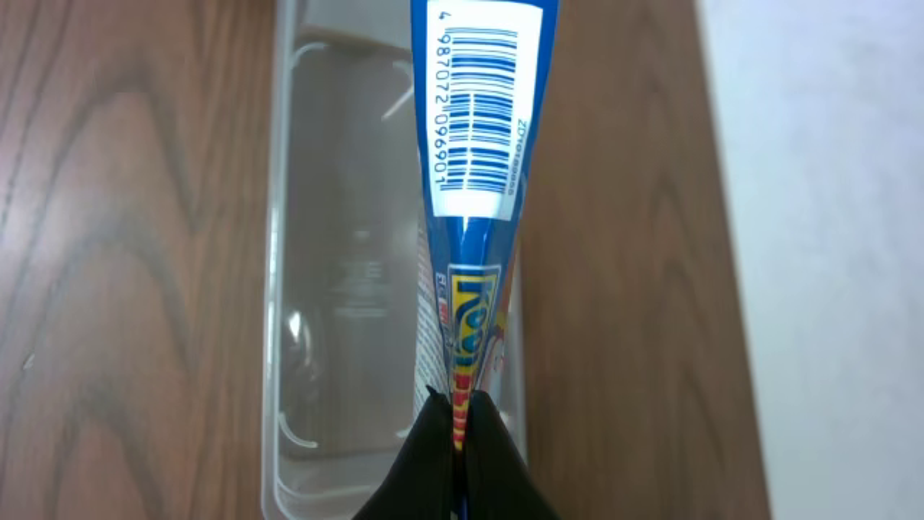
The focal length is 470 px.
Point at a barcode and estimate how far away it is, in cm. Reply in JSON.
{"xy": [482, 64], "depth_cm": 8.7}
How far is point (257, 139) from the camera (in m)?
0.31
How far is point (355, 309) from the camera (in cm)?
32.3
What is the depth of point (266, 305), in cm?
29.8
